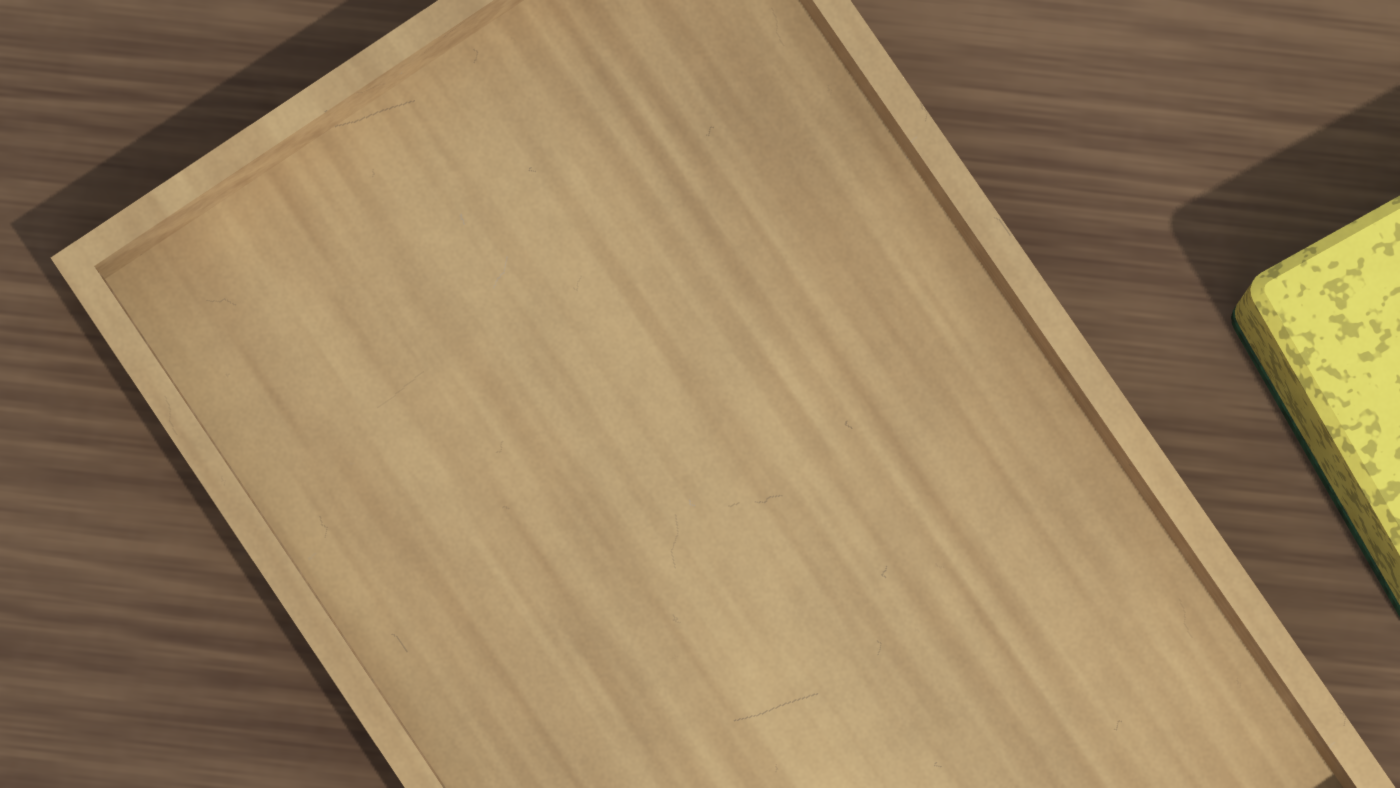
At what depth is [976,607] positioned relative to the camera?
86.4 cm

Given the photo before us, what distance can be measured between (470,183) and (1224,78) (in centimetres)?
12.8

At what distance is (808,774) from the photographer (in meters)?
0.86

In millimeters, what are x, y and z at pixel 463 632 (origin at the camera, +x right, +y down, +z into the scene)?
(-39, 39, 864)

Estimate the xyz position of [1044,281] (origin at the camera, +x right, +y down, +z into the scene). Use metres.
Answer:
(0.056, -0.018, 0.855)

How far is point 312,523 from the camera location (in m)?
0.87

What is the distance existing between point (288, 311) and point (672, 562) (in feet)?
0.25

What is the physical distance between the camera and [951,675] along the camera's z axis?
86.2cm

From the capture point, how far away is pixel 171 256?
0.87 meters

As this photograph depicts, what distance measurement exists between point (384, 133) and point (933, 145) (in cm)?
9.3

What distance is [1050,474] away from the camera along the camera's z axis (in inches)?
34.10

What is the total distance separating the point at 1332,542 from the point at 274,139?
18.7 cm

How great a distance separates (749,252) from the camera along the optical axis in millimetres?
871

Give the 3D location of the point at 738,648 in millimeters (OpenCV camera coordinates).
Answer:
(6, 42, 863)

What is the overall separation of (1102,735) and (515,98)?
144 mm

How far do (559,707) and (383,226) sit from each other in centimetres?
8.6

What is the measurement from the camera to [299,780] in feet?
2.83

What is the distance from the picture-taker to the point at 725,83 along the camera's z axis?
874 mm
